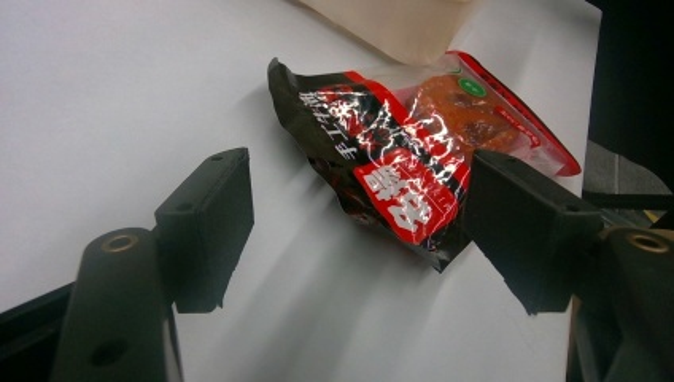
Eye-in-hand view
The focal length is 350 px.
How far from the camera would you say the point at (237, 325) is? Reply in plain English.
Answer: The distance from the camera to the point at (237, 325) comes out to 113 mm.
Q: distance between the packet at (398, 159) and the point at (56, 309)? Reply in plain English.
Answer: The Euclidean distance from the packet at (398, 159) to the point at (56, 309) measures 128 mm.
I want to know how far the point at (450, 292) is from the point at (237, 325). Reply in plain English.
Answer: The segment joining the point at (450, 292) and the point at (237, 325) has a length of 85 mm.
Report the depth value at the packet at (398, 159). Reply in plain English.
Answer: The range from the camera to the packet at (398, 159) is 157 mm.
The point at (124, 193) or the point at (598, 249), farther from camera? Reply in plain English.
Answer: When the point at (124, 193) and the point at (598, 249) are compared by camera distance, the farther is the point at (124, 193).
